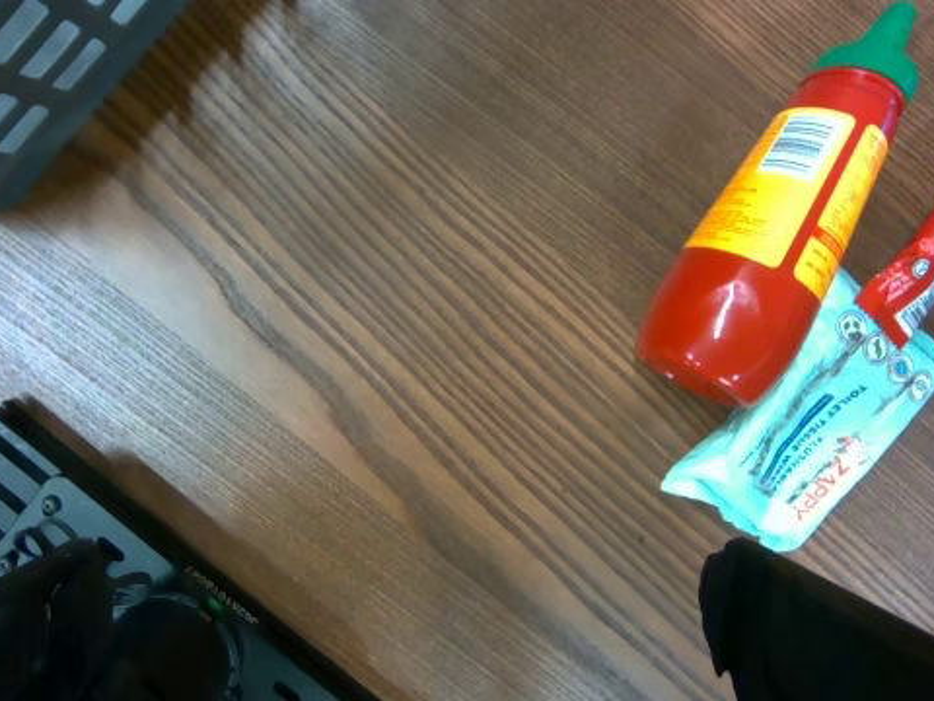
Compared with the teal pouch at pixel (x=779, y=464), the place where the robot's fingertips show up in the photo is lower.
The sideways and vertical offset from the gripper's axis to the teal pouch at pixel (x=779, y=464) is 6 inches to the right and 4 inches down.
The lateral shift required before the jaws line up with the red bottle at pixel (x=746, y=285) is 5 inches to the right.
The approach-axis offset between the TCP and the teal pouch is 6 inches.
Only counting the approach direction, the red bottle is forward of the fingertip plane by 6 inches.
